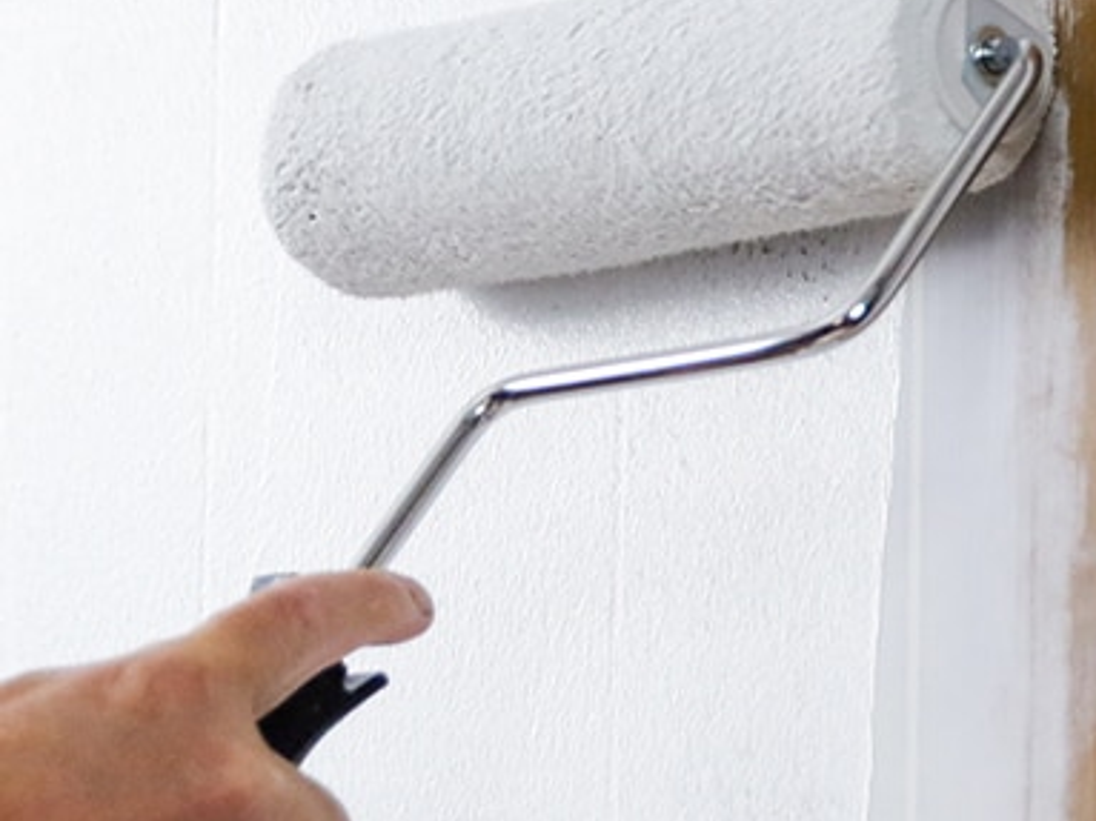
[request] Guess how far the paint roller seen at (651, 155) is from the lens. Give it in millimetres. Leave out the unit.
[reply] 1255
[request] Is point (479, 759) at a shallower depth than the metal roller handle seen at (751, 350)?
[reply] No.
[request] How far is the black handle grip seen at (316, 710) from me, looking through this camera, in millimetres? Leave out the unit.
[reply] 1197
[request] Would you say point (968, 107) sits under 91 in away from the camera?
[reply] Yes.
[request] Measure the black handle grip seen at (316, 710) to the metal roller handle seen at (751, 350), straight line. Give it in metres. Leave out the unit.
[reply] 0.169
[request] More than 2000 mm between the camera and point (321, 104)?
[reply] No.
